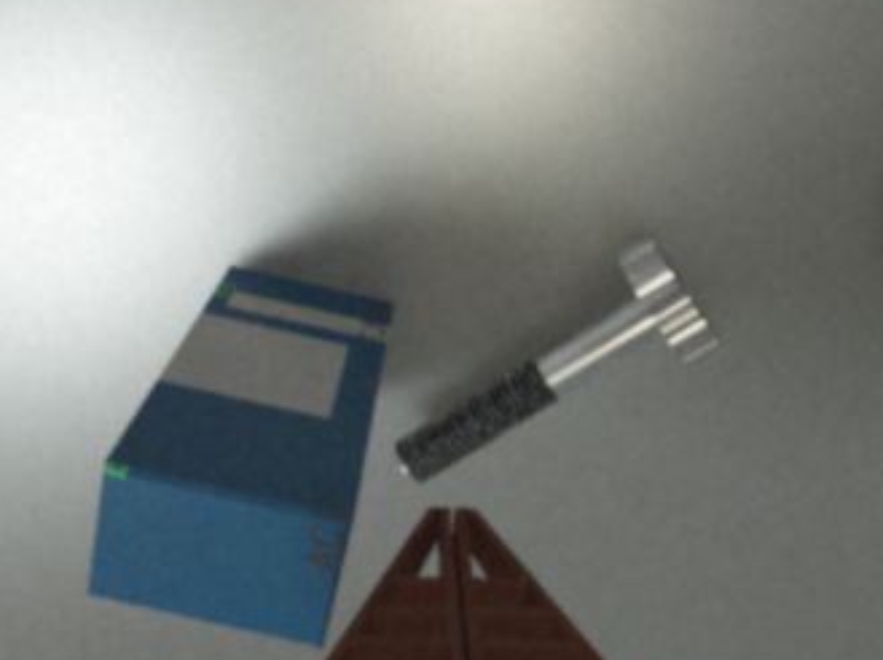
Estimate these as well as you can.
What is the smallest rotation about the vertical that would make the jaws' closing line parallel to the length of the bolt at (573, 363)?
38°.

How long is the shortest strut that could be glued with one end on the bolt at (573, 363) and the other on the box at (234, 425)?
7 mm.

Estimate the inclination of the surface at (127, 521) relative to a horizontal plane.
0°.

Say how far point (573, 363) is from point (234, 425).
67 mm.

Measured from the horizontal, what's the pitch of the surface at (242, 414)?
90°.

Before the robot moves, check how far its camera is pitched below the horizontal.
66°.

